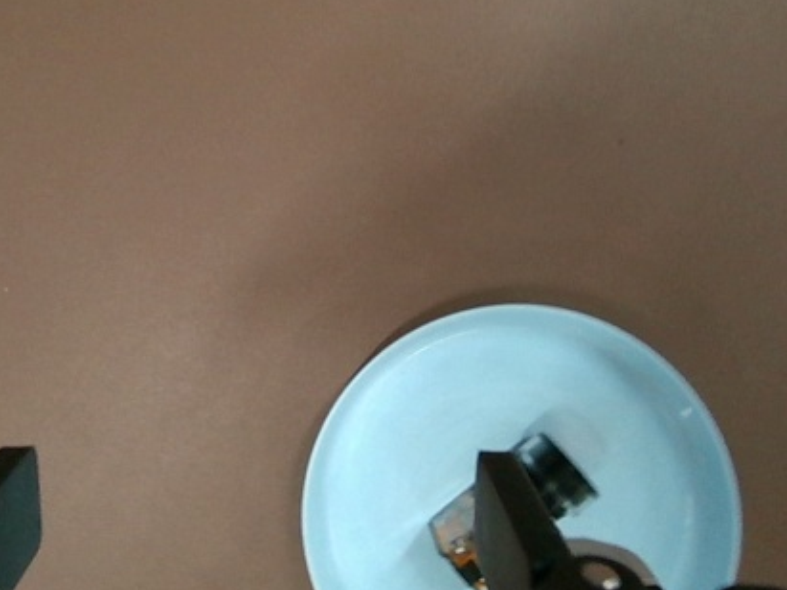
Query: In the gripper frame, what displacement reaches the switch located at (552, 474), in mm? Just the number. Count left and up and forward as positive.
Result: -114, -60, 140
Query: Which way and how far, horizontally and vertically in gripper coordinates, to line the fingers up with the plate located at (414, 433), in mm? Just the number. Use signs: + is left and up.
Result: -59, -52
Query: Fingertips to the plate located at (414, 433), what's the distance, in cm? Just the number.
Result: 18.1
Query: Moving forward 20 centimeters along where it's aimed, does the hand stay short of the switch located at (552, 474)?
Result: no
